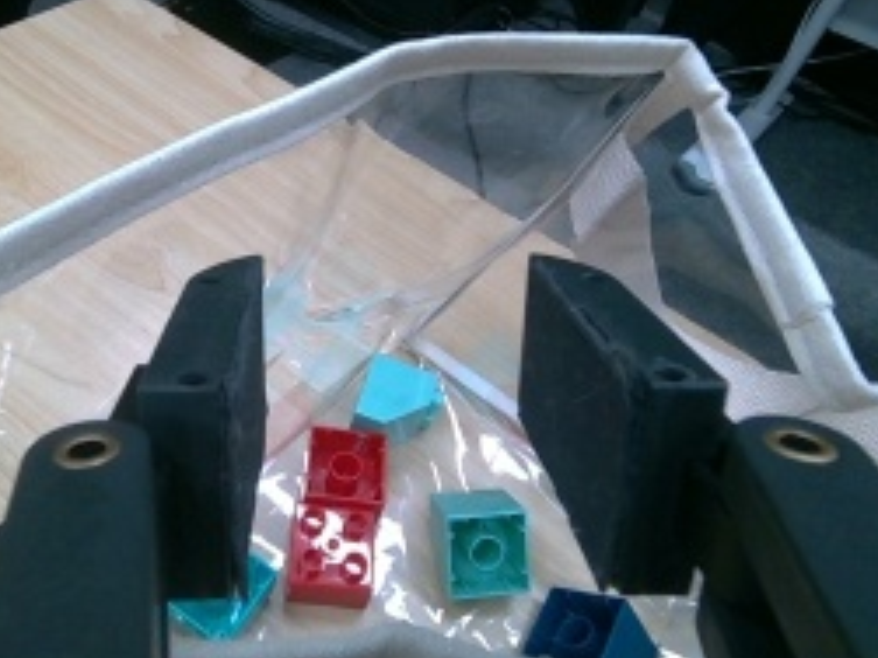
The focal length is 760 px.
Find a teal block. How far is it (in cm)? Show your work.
Pixel: (477, 519)
Opposite edges: (476, 491), (484, 596)
Apparent size = √((484 − 476)² + (596 − 491)²) = 105 px
Actual size ≈ 3.8 cm
Distance from the camera = focal length × actual size ÷ apparent size = 760 × 3.8 ÷ 105 = 27.5 cm
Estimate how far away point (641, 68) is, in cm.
19.0
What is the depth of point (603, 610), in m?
0.275
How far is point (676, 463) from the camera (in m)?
0.073
